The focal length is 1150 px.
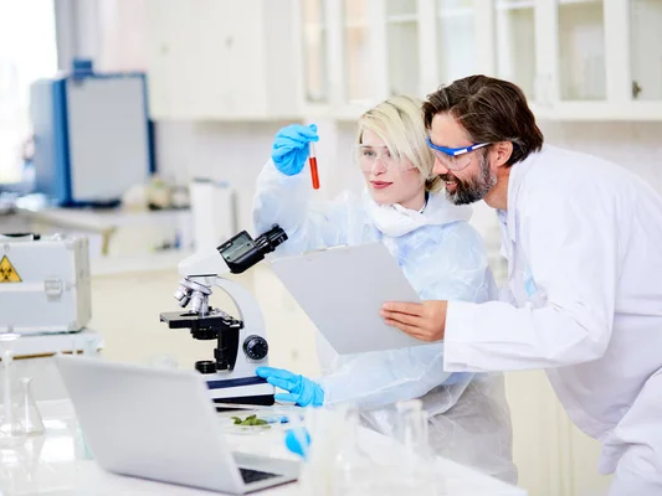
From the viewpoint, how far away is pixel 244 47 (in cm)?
493

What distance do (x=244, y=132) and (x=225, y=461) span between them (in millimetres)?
4237

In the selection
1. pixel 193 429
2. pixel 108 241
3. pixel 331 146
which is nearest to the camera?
pixel 193 429

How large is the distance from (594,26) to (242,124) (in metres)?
3.07

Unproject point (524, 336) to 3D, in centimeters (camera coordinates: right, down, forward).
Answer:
(36, 16, 211)

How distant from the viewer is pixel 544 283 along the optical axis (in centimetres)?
210

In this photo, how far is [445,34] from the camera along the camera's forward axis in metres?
3.74

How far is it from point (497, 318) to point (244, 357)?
0.57 metres

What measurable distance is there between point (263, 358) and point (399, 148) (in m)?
0.61

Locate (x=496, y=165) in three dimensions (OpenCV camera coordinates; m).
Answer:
(0.34, -0.17, 2.34)

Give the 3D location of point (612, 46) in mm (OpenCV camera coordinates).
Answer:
(739, -529, 2997)

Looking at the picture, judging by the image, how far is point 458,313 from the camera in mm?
2219

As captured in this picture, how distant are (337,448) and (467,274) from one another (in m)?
1.03

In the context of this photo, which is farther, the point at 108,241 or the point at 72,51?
the point at 72,51

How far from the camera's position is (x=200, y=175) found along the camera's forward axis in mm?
6466

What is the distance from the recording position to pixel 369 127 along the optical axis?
8.94 ft

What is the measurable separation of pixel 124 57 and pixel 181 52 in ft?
6.83

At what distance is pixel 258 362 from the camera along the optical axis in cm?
244

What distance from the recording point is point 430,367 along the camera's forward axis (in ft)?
8.62

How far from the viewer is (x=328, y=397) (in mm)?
2541

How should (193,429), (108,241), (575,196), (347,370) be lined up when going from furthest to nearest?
(108,241) > (347,370) > (575,196) > (193,429)

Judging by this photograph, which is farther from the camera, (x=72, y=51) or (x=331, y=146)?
(x=72, y=51)

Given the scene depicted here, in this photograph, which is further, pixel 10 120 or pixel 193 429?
pixel 10 120
